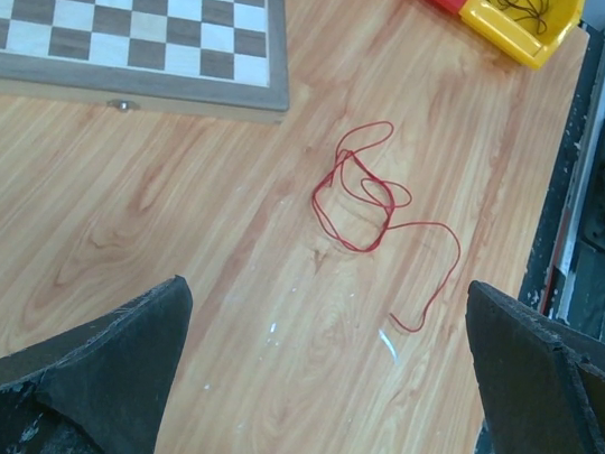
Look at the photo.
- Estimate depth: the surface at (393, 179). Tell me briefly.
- Somewhere near 19.4 inches.
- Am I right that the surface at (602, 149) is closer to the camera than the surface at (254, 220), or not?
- No.
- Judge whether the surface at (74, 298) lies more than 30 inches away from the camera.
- No.
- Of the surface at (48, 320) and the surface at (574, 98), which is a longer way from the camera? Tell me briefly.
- The farther one is the surface at (574, 98).
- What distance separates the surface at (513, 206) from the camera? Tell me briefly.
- Maybe 20.6 inches.
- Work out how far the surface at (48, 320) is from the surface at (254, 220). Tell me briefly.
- I'd say 7.0 inches.
